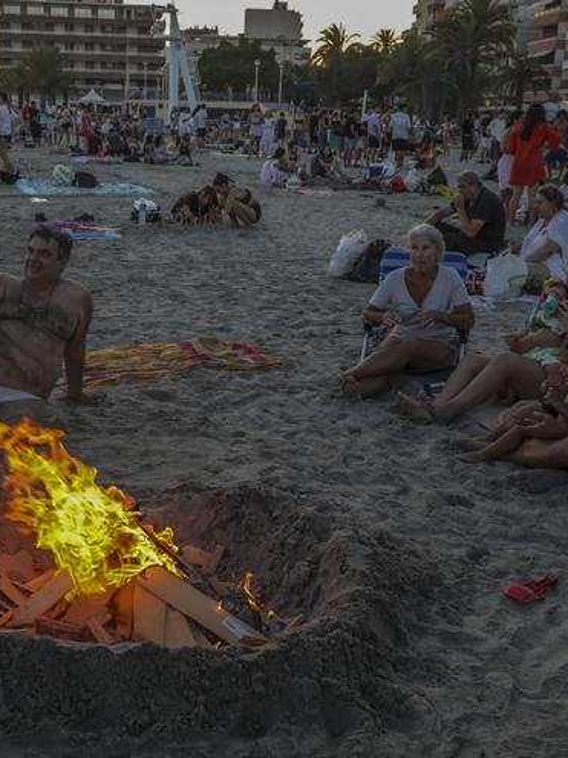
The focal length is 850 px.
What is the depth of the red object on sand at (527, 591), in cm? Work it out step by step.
Edge pixels: (503, 593), (558, 583)
Physical size ≈ 24.6 cm
Size in the image = √((558 − 503)² + (593 − 583)²) = 56 px
Distance = focal length × physical size ÷ size in the image = 850 × 24.6 ÷ 56 = 373.4 cm
